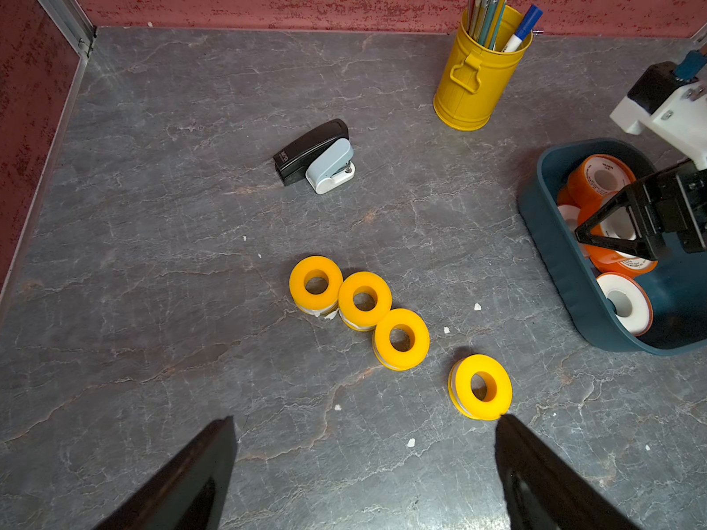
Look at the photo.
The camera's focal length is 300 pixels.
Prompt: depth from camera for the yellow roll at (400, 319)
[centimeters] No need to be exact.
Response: Roughly 32 centimeters

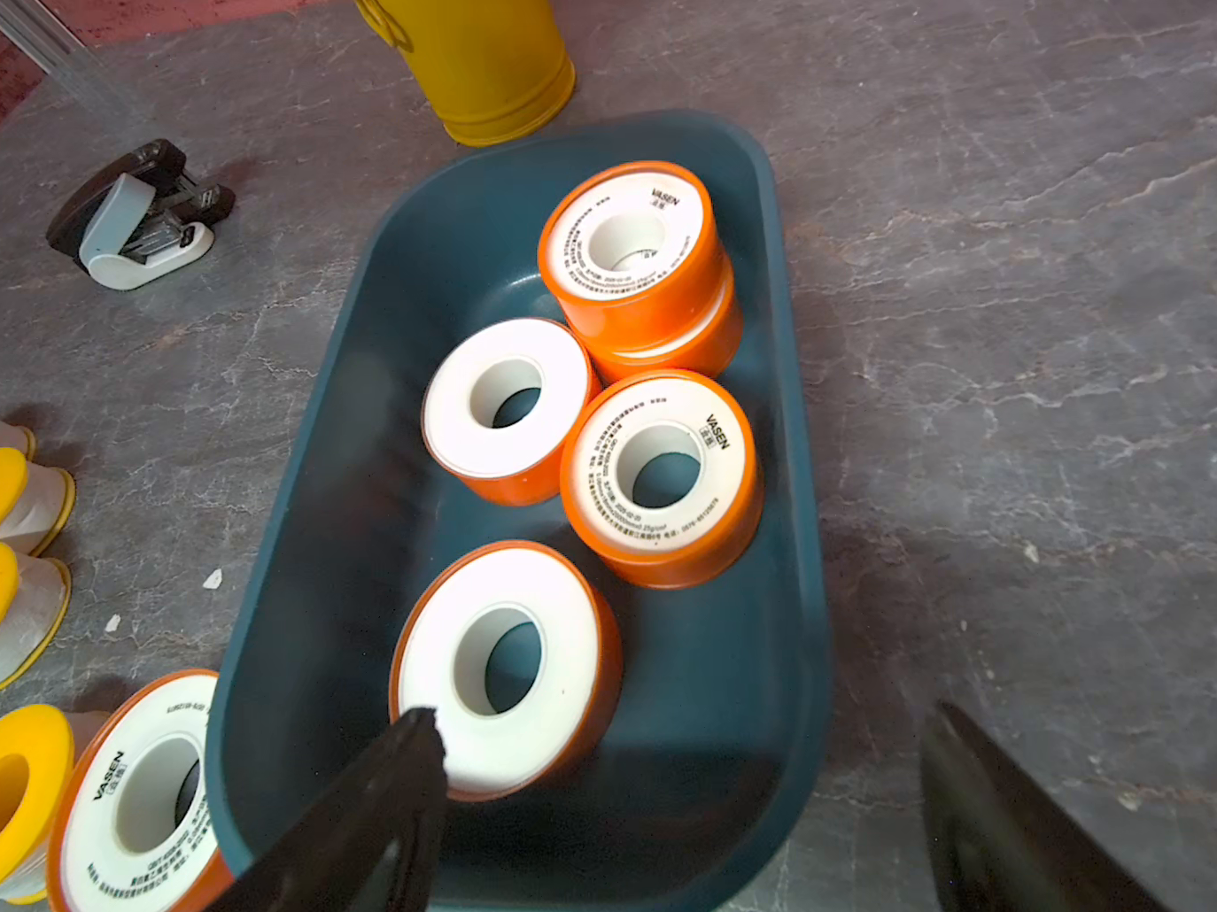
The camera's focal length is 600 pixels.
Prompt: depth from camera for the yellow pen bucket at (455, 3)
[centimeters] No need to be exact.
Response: Roughly 31 centimeters

